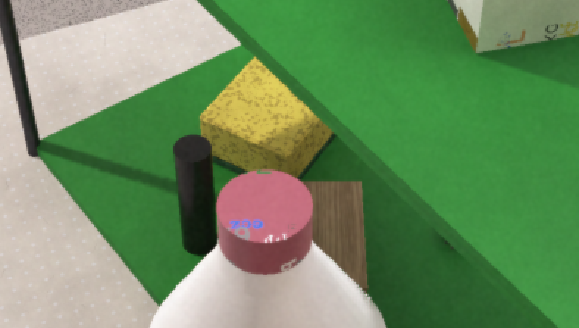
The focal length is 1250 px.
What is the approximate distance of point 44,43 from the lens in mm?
905

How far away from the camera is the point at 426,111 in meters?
0.446

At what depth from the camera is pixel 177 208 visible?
787mm

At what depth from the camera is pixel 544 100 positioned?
0.450 metres

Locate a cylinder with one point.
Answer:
(196, 193)

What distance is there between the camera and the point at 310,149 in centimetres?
79.6

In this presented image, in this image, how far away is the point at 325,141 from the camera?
814mm

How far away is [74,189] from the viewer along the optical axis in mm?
798

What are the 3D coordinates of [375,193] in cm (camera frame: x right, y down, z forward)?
(5.5, 1.9, 79.5)

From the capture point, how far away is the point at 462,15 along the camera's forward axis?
1.551 ft

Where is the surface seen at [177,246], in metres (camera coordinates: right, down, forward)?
(-0.069, 0.050, 0.766)
